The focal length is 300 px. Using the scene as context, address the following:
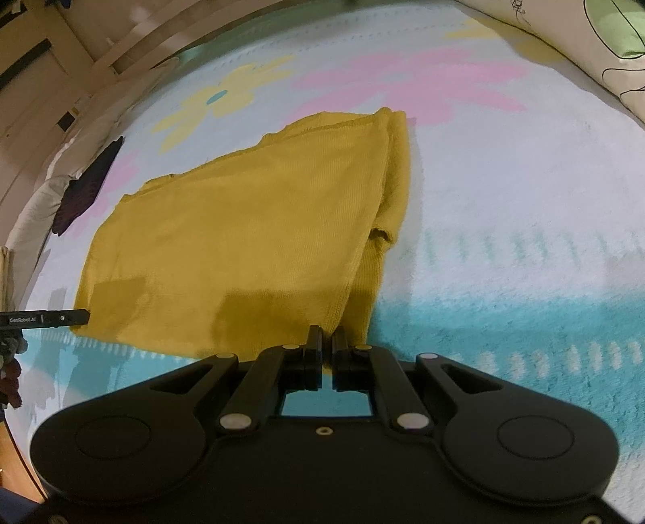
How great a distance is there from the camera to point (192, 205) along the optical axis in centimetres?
26.4

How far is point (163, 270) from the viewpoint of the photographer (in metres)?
0.23

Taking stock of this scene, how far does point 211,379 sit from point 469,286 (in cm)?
14.0

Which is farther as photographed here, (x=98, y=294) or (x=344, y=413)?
(x=98, y=294)

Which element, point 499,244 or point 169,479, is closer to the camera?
point 169,479

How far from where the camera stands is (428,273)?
0.17m

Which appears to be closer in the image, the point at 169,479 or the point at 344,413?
the point at 169,479

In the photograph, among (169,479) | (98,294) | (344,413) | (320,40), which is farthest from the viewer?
(320,40)

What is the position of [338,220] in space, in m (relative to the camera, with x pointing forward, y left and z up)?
(0.176, -0.007, 0.027)

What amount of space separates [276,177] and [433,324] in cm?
16.0

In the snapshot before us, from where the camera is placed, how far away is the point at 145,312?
21.9 cm

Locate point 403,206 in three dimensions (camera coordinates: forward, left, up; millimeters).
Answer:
(185, -49, 38)

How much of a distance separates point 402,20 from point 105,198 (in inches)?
24.81

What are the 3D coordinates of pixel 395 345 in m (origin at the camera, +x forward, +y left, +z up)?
(0.155, -0.037, -0.042)

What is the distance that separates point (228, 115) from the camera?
0.39 meters

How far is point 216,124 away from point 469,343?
1.384ft

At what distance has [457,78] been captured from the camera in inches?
10.10

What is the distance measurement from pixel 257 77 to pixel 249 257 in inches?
15.89

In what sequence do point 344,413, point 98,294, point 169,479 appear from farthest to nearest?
1. point 98,294
2. point 344,413
3. point 169,479

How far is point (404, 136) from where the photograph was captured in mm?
216

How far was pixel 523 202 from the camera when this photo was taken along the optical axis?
0.17m

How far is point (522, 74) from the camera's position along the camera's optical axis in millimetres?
232

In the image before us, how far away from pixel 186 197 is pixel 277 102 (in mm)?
180
